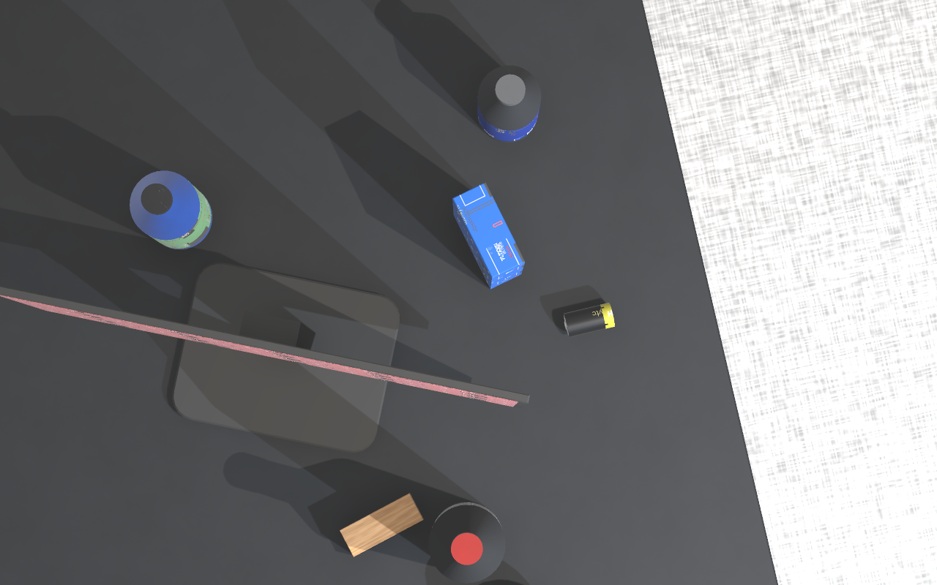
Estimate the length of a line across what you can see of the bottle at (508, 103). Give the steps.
Physical size ≈ 6.3 cm
Opposite edges: (477, 103), (539, 103)
Size in pixels = 539 − 477 = 62 px
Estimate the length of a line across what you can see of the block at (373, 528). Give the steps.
Physical size ≈ 8.3 cm
Opposite edges: (346, 543), (417, 506)
Size in pixels = √((417 − 346)² + (543 − 506)²) = 80 px
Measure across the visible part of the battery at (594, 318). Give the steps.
Physical size ≈ 5.1 cm
Opposite edges: (565, 325), (612, 314)
Size in pixels = √((612 − 565)² + (325 − 314)²) = 48 px
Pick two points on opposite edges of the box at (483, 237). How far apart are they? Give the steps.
Physical size ≈ 4.3 cm
Opposite edges: (468, 245), (507, 226)
Size in pixels = √((507 − 468)² + (245 − 226)²) = 43 px
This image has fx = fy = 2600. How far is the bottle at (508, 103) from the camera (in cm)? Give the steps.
Distance = focal length × physical size / size in pixels = 2600 × 6.3 / 62 = 264.2 cm
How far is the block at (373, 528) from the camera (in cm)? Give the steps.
Distance = focal length × physical size / size in pixels = 2600 × 8.3 / 80 = 269.8 cm
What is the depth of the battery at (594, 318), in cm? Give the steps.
Distance = focal length × physical size / size in pixels = 2600 × 5.1 / 48 = 276.2 cm
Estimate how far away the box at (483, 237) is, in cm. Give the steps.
Distance = focal length × physical size / size in pixels = 2600 × 4.3 / 43 = 260.0 cm
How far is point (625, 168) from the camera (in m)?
2.769
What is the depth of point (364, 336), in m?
2.749
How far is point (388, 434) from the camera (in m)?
2.753
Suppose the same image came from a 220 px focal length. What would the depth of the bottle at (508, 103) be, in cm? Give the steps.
Distance = focal length × physical size / size in pixels = 220 × 6.3 / 62 = 22.4 cm
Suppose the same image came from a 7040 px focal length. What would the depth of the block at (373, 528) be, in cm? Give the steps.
Distance = focal length × physical size / size in pixels = 7040 × 8.3 / 80 = 730.4 cm
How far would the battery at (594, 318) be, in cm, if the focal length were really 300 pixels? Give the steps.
Distance = focal length × physical size / size in pixels = 300 × 5.1 / 48 = 31.9 cm
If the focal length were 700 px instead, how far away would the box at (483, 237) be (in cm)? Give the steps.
Distance = focal length × physical size / size in pixels = 700 × 4.3 / 43 = 70.0 cm
